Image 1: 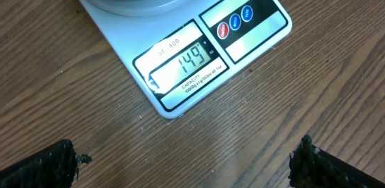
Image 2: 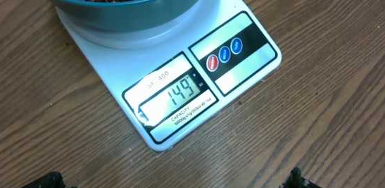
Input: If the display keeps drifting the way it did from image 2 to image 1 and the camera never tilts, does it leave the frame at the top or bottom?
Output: Top
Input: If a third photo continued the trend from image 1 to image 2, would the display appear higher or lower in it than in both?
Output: Lower
